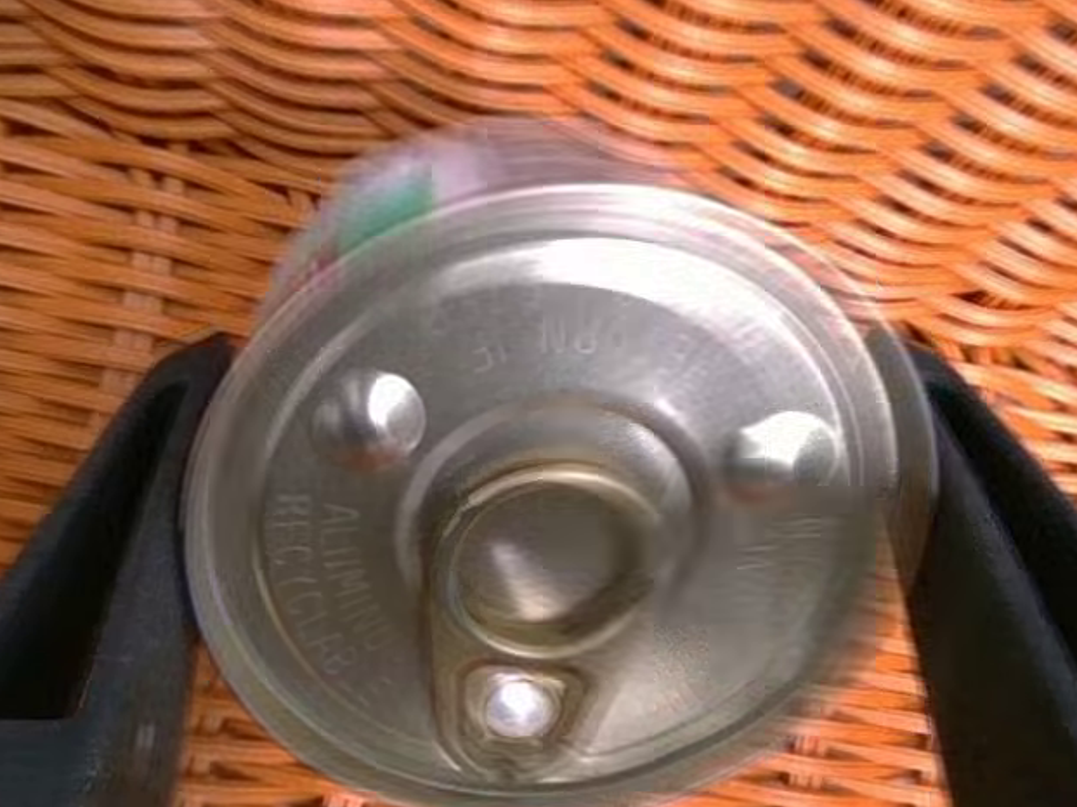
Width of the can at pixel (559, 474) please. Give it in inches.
The can at pixel (559, 474): about 2.4 in.
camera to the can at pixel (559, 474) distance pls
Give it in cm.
Maybe 9.6 cm.
